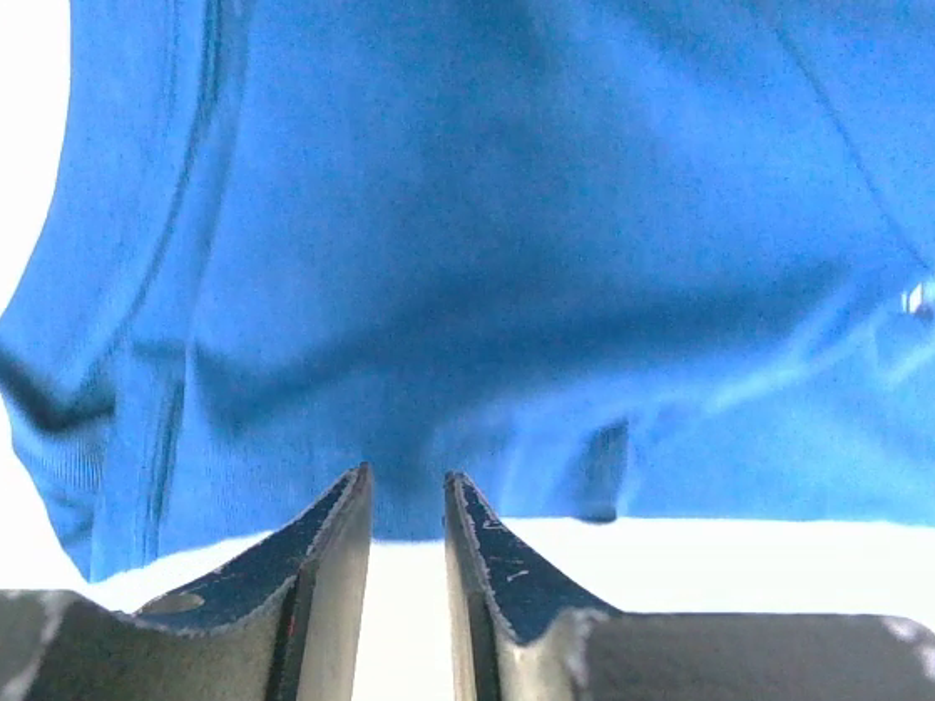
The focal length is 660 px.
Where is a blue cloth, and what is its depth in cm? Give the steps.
Position in the image: (586, 255)
Edges: (17, 290), (910, 290)
Size in the image = 910 - 17 = 893 px
True size: about 24.4 cm
Distance = focal length * true size / size in the image = 660 * 24.4 / 893 = 18.0 cm
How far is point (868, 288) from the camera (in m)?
0.190
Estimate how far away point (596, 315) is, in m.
0.186
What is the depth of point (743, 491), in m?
0.254
